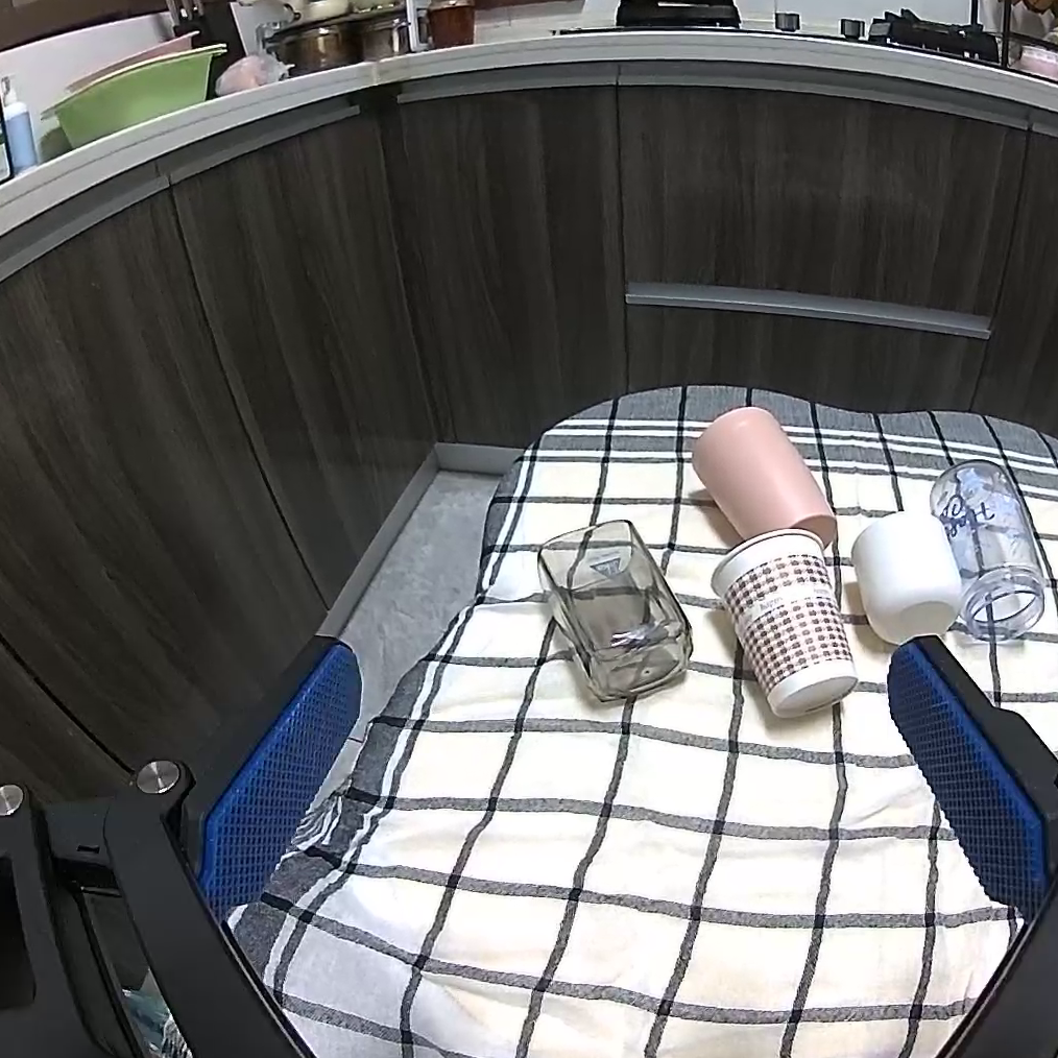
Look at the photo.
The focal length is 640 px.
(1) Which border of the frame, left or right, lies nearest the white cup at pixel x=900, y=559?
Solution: right
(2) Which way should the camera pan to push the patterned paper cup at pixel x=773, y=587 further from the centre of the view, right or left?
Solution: left
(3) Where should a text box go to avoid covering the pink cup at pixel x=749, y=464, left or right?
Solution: left
